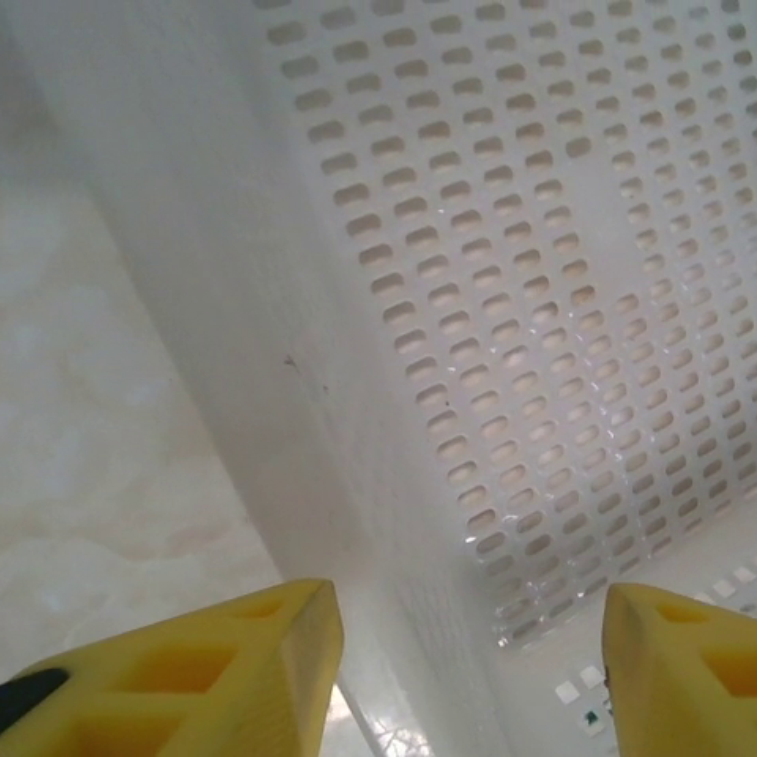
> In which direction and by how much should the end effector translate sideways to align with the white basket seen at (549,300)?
Right by 2.7 centimetres.
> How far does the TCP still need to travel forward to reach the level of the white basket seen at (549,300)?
About 13.5 centimetres.
